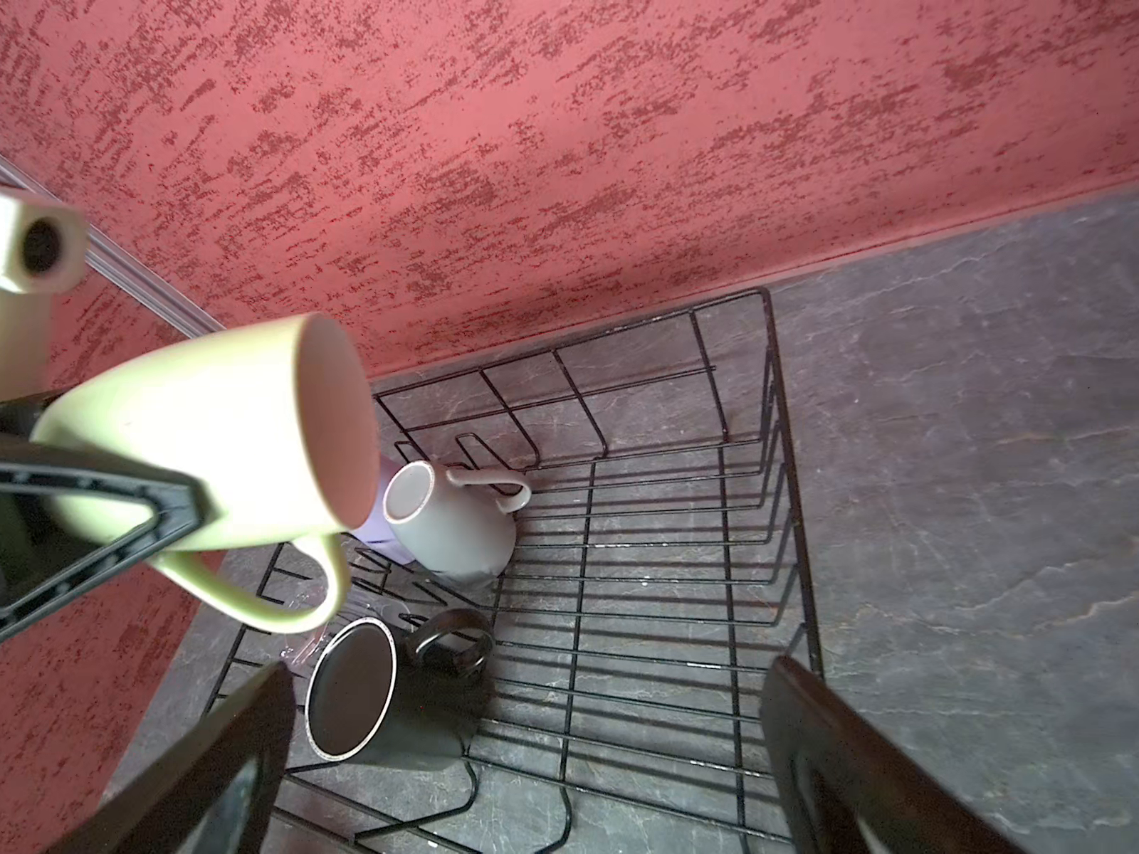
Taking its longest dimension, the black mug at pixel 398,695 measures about 12.9 cm.
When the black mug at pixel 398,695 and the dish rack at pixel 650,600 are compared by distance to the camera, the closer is the black mug.
